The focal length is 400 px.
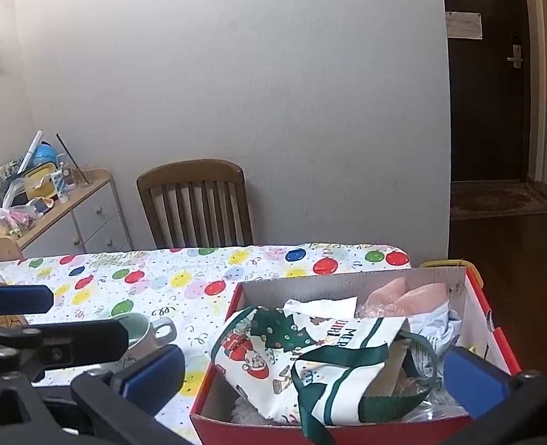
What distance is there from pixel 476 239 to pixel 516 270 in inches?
14.66

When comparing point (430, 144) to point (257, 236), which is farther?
point (257, 236)

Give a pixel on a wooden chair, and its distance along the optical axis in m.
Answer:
(196, 207), 1.513 m

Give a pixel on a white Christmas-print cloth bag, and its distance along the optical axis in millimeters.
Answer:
(282, 352), 364 millimeters

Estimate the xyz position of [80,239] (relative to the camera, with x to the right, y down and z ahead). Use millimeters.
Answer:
(-677, 48, 1287)

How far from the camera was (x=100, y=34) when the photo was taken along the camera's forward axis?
1.299 m

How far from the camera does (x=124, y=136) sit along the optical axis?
1.456 m

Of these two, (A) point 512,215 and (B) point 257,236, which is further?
(A) point 512,215

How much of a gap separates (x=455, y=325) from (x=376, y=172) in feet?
3.688

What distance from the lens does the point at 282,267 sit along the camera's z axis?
2.321ft

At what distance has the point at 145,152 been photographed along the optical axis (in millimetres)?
1472

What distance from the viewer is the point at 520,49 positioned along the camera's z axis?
240.5cm

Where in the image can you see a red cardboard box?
(352, 443)

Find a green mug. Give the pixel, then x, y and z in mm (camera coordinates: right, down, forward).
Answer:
[148,336], at (-161, 140, 475)

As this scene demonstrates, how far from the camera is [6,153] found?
1310 mm

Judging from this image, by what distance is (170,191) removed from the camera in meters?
1.510

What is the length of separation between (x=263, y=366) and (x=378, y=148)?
1.151 m

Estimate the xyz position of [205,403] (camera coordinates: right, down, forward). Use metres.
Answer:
(-0.063, 0.156, 0.322)

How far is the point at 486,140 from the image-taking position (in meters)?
2.721

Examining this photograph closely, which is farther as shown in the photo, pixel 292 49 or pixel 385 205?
pixel 385 205

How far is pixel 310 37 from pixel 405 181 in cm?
61.0
